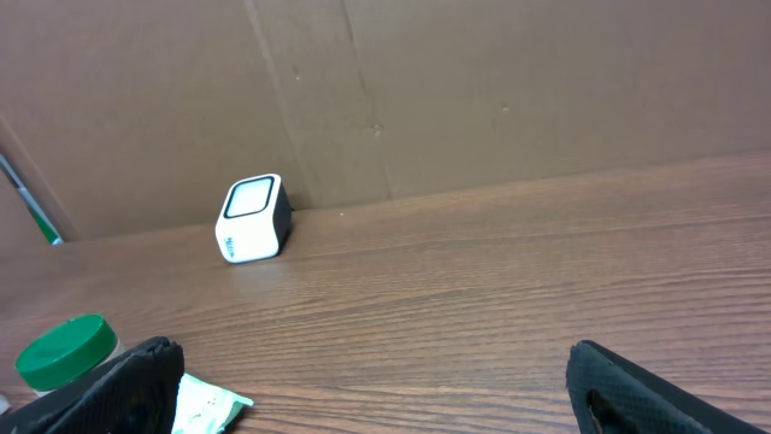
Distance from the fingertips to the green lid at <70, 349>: 13.7 in.
